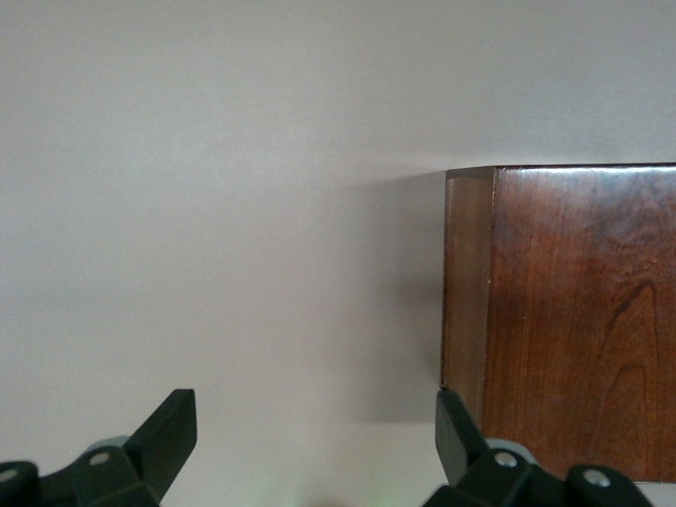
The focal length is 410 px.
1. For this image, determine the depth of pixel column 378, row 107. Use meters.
Maybe 0.585 meters.
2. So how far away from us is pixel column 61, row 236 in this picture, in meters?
0.637 meters.
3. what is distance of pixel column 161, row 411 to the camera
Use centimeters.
Its depth is about 13.2 centimeters.
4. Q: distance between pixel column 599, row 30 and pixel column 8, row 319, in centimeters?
~99.5 centimeters
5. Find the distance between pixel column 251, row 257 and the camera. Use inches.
The camera is 24.9 inches from pixel column 251, row 257.
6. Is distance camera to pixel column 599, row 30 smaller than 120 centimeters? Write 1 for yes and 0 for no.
1
